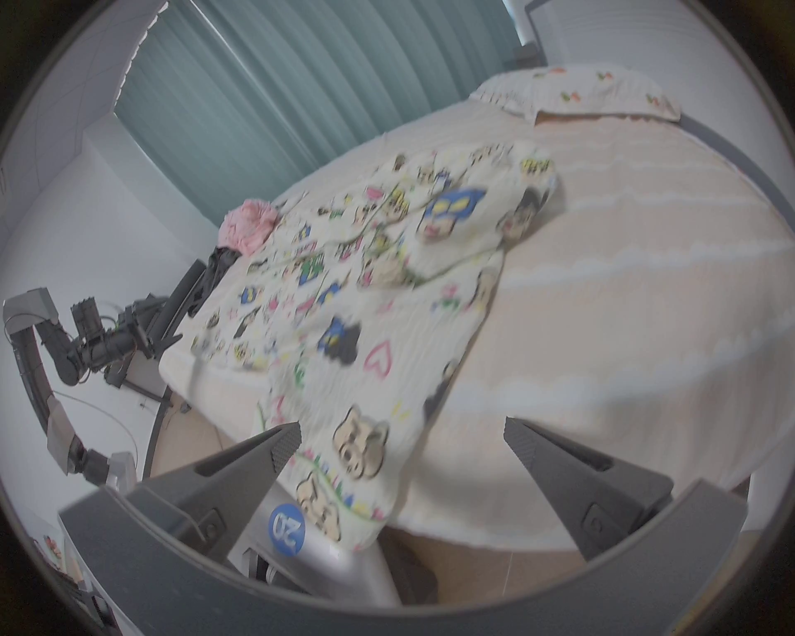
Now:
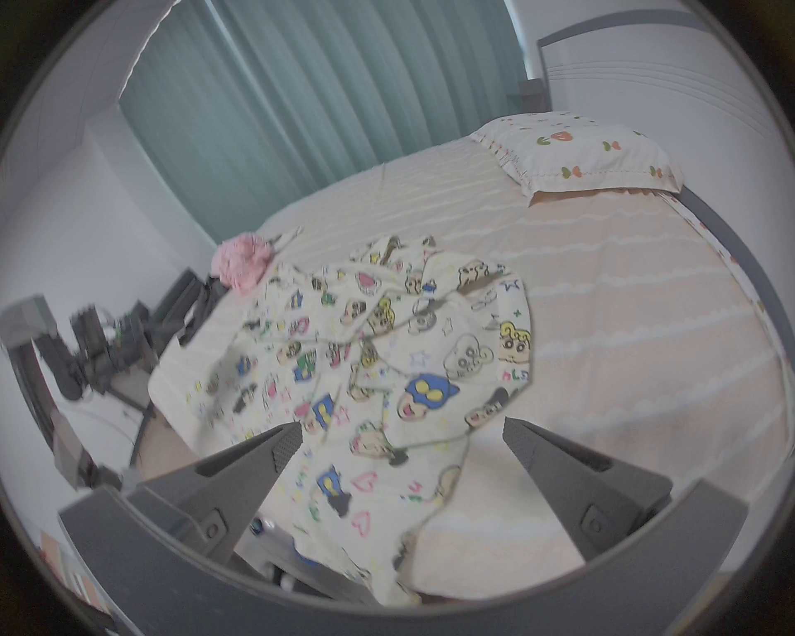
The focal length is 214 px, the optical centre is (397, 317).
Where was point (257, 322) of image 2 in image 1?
[265, 261]
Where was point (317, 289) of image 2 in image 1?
[324, 213]
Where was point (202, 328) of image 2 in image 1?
[210, 296]
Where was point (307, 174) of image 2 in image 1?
[308, 155]
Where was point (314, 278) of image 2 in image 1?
[321, 208]
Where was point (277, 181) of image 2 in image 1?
[280, 164]
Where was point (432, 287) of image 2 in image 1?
[446, 174]
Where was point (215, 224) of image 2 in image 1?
[221, 215]
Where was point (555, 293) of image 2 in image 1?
[571, 166]
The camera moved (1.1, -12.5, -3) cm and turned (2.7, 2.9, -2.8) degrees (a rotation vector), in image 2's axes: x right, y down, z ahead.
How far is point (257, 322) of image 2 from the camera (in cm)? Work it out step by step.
Same point in image 1: (265, 261)
Lens distortion: too large to triangulate
Depth ≈ 42.8 cm
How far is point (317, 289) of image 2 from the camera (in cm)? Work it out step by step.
Same point in image 1: (324, 213)
Lens distortion: too large to triangulate
Depth ≈ 39.4 cm
